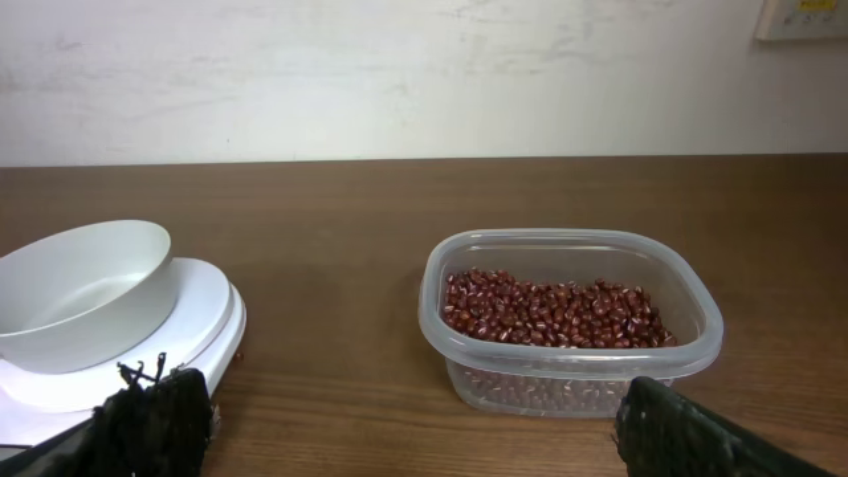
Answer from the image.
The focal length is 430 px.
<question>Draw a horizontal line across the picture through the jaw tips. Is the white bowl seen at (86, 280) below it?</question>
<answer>No.</answer>
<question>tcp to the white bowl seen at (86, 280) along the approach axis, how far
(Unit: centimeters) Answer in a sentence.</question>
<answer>The fingertips would draw even with the white bowl seen at (86, 280) after a forward move of 20.7 cm.</answer>
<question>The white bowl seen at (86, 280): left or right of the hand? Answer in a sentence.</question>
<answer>With the gripper as reference, the white bowl seen at (86, 280) sits to the left.</answer>
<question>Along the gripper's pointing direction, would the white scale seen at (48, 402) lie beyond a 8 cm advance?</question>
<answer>yes</answer>
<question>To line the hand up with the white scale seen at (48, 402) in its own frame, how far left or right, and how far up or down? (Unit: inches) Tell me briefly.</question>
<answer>Move 8.5 in left and 4.7 in down.</answer>
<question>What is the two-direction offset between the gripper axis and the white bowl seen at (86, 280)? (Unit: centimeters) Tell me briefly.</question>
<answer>The gripper should go 25.5 cm left and 9.3 cm down.</answer>
